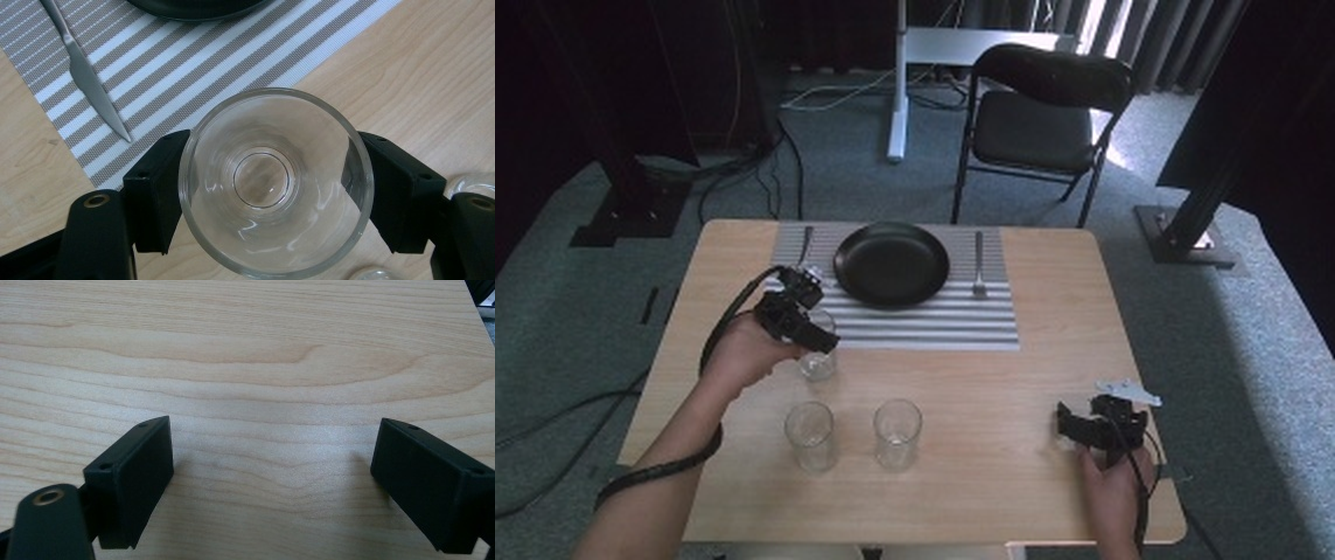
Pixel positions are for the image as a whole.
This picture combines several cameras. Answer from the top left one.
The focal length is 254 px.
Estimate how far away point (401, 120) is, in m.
0.220
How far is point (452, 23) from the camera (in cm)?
23.1
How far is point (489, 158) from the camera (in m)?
0.211
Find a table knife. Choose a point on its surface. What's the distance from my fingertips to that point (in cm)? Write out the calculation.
Where the fingertips would meet: at (269, 156), depth ≈ 11.4 cm
Table knife: at (87, 72), depth ≈ 24.0 cm
Forward = object depth - fingertip depth = 24.0 - 11.4 = 12.6 cm
Right of the fingertips ≈ -16.1 cm
Down from the fingertips ≈ -7.2 cm
Straight-line distance = √(forward² + right² + down²) = √(12.6² + (-16.1)² + (-7.2)²) = 21.7 cm
